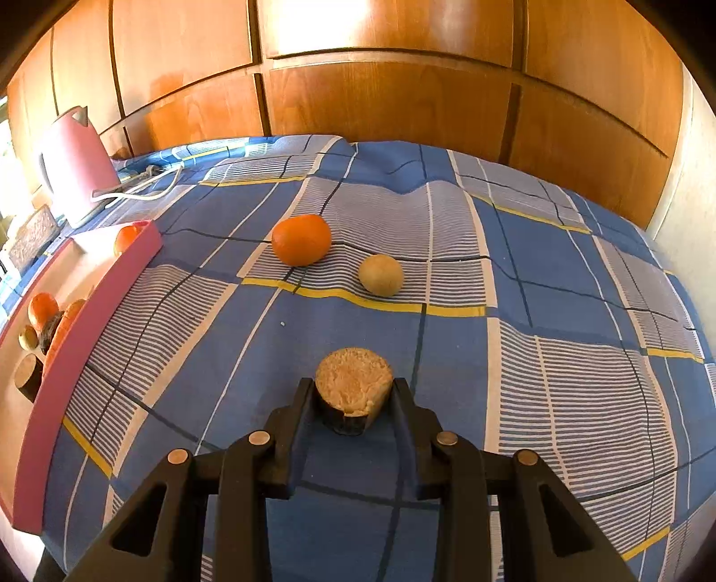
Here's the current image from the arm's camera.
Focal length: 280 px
Q1. Could you estimate how far the spot at pixel <560, 418> is from the camera? (Unit: cm)
A1. Depth: 10.8 cm.

Q2. How far away from the viewer does the spot at pixel <514, 254> sit? (Unit: cm)
A2. 19.8 cm.

Q3. Find the distance between the spot at pixel <385, 389> and the camera. (Unit: cm)
A3. 10.9 cm from the camera.

Q4. Tell me which of the spot at pixel <321, 495> and the spot at pixel <274, 107> sits nearer to the lens.
A4. The spot at pixel <321, 495> is closer to the camera.

Q5. What distance is the spot at pixel <319, 121> from the camera at? (Unit: cm)
A5. 35.8 cm.

Q6. Distance, the spot at pixel <321, 495> to the spot at pixel <514, 254>? (Unit: cm)
A6. I'd say 21.8 cm.

